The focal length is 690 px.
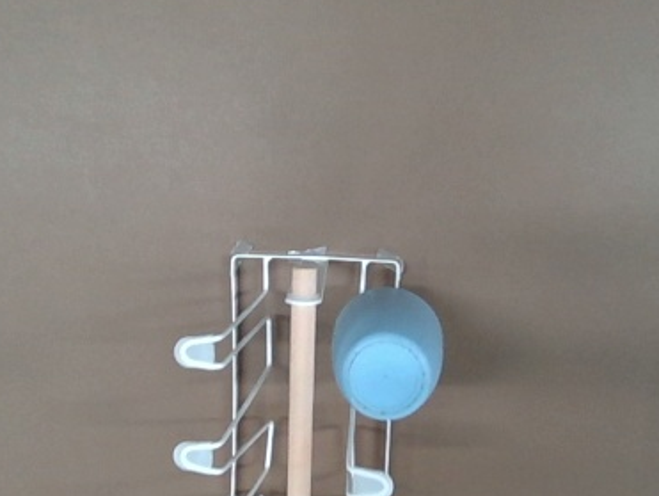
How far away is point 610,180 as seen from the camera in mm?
541

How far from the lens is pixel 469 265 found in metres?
0.550

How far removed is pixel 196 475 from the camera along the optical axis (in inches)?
22.57

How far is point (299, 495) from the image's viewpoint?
38.6cm

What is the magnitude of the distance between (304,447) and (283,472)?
0.205m

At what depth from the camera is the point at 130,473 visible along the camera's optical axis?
0.575 metres

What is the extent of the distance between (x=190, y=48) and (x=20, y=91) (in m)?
0.140

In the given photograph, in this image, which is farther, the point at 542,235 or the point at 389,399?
the point at 542,235

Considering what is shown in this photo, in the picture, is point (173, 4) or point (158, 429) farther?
point (158, 429)

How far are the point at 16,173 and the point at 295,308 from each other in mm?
306

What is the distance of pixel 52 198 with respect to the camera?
0.552 m

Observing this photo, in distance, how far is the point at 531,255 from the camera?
54.8 cm

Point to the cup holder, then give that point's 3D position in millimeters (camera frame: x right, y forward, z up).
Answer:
(297, 479), at (-18, 385, -133)

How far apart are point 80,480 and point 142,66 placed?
35.2 centimetres

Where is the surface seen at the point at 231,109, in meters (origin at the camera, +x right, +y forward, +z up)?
(-0.076, 0.542, 0.105)

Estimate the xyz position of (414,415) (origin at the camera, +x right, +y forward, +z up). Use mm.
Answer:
(71, 565, -139)

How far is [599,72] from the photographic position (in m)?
0.533

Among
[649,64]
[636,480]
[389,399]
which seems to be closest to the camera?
[389,399]
